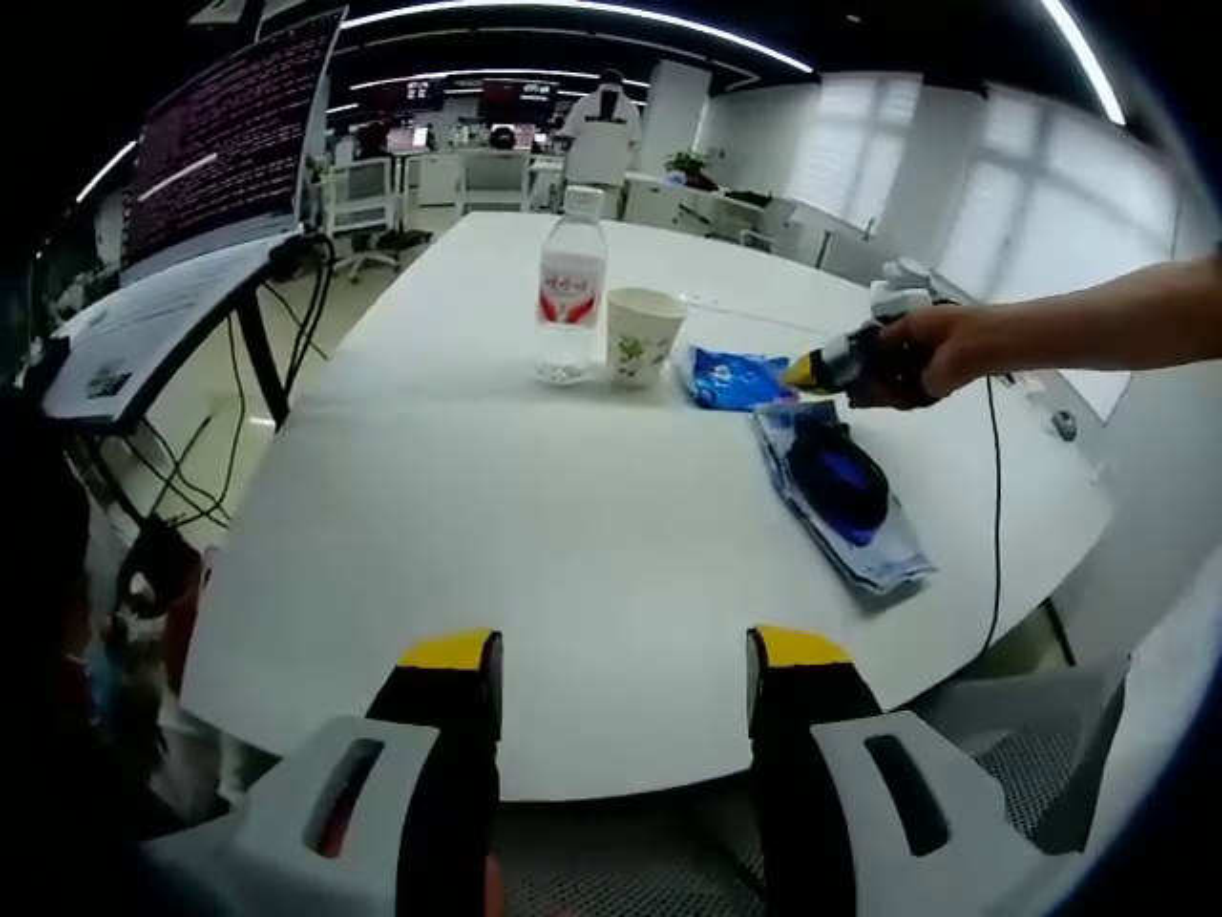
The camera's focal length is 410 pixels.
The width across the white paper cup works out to 0.060 m.
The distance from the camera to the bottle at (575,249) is 0.286 m.
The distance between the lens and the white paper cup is 0.328 m.
